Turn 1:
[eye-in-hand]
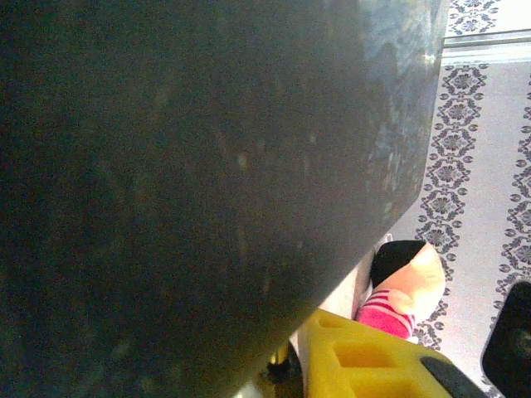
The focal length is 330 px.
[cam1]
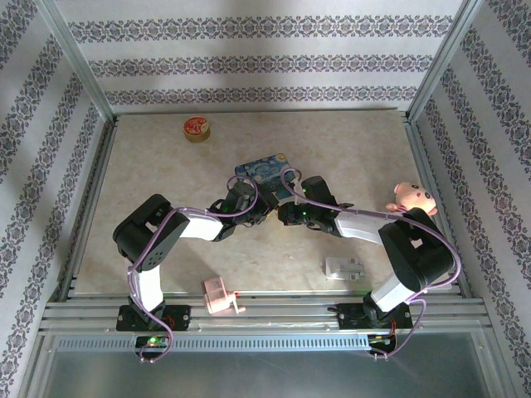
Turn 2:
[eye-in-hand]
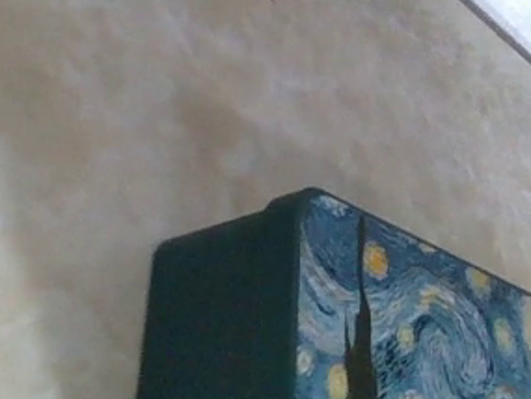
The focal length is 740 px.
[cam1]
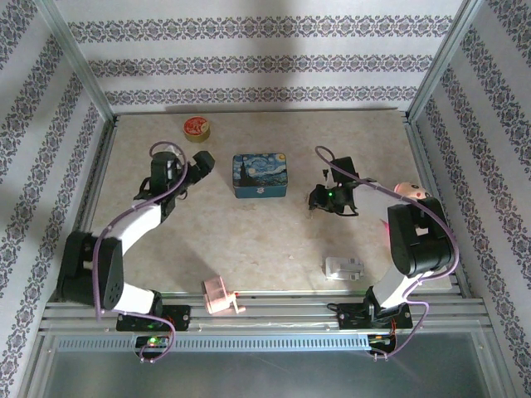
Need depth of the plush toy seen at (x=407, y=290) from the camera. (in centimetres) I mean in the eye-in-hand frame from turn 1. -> 41.4 cm from the camera.
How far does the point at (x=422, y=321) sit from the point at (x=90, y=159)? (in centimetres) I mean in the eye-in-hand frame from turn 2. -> 13.3 cm or so.
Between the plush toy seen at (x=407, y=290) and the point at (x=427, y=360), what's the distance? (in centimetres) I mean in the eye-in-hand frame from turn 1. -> They're about 39.4 cm apart.
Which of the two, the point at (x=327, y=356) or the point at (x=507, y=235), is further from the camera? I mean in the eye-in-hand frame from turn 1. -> That's the point at (x=507, y=235).
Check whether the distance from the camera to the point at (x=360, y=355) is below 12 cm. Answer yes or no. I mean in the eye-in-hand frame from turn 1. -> Yes.
